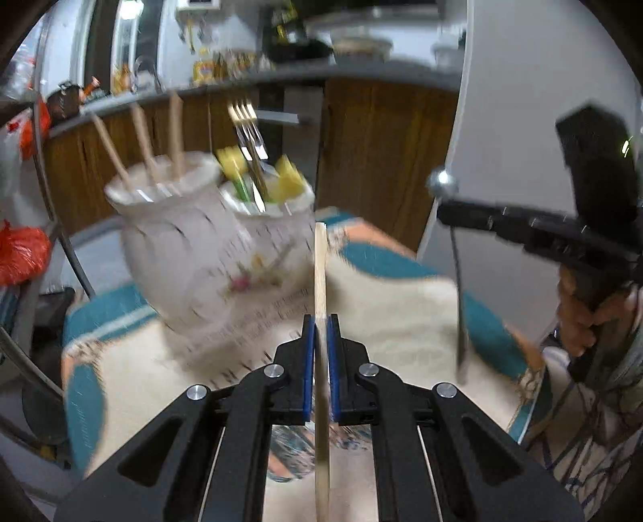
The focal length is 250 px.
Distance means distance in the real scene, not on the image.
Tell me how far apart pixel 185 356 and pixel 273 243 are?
0.121 metres

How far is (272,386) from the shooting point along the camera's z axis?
7.3cm

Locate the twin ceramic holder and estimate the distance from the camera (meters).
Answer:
(193,257), 0.146 meters

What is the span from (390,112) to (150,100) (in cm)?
134.2

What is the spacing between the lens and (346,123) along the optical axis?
588 mm

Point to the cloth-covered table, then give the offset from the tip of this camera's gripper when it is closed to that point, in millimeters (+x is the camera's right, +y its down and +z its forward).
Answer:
[402,317], offset (82, 19, 100)

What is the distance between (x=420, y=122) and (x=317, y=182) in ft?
1.332

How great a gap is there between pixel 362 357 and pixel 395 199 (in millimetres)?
553

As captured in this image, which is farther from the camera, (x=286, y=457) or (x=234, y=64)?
(x=234, y=64)

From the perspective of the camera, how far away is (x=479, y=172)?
0.309 m

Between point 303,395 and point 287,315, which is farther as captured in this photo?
point 287,315

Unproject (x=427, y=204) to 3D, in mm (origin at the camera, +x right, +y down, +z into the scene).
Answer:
(246, -136, 514)

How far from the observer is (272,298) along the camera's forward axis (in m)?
0.238

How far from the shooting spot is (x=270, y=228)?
188 mm

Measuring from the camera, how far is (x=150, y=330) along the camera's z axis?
0.185 metres

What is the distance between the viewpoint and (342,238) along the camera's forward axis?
33.0 cm

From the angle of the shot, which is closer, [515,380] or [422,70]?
[515,380]

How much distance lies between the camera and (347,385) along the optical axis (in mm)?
77

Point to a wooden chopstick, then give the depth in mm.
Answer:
(320, 277), 148 mm

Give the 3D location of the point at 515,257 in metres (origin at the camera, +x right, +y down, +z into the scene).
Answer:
(0.315, -0.010, 0.304)
